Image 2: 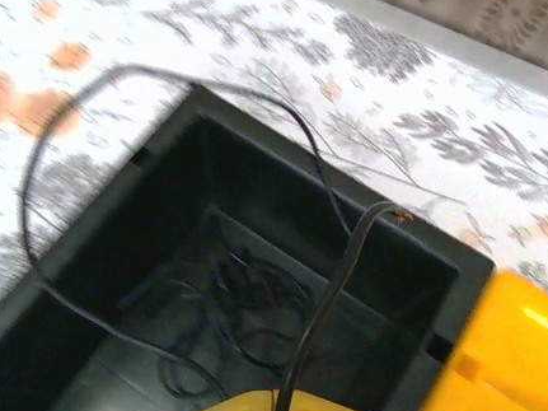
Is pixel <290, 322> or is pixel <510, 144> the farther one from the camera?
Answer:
pixel <510, 144>
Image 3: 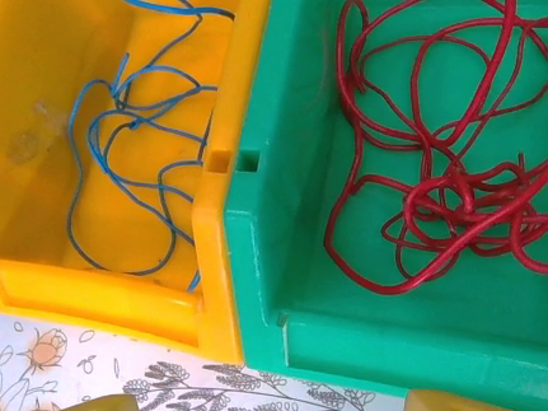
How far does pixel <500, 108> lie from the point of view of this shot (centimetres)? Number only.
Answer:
20.5
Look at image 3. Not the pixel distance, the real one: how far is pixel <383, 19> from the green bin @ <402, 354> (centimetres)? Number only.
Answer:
14.1
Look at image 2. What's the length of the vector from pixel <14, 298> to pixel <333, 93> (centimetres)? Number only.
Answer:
19.3
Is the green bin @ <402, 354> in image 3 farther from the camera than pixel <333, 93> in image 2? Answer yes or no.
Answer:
No
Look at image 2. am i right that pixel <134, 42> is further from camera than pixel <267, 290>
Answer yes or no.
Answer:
Yes
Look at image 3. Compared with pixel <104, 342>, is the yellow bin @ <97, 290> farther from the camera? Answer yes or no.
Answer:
No
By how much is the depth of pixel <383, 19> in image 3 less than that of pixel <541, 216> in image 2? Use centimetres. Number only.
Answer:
3.6
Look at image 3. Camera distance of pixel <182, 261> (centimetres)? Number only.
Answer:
22.1
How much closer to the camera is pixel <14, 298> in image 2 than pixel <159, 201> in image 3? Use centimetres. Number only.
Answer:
9.1
